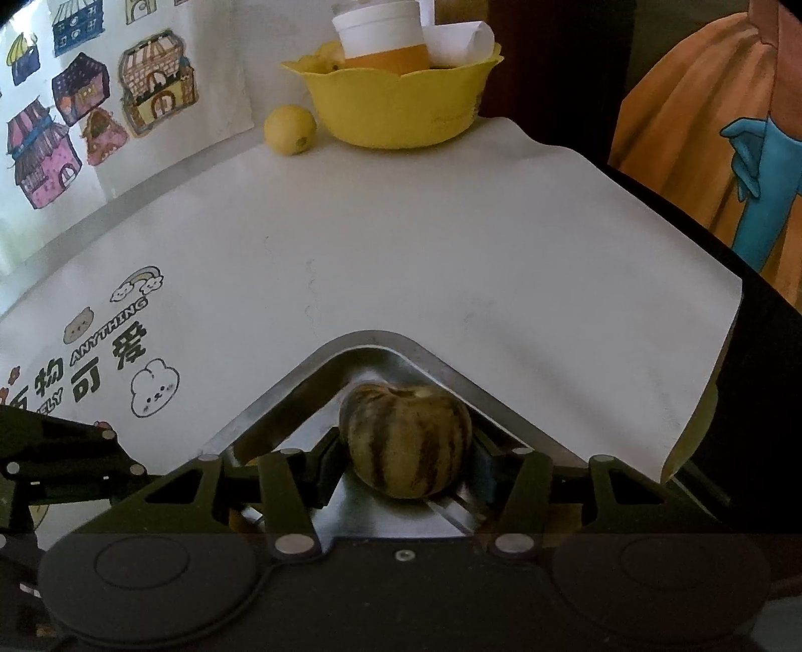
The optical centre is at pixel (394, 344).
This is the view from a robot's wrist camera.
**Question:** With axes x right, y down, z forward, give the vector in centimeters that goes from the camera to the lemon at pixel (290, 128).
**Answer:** (-11.4, -21.7, 31.7)

